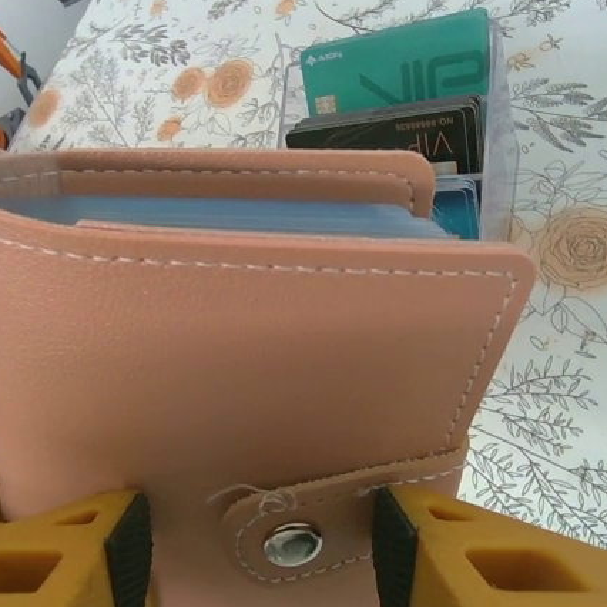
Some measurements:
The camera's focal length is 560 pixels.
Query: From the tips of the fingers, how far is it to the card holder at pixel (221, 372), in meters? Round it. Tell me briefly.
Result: About 0.03m.
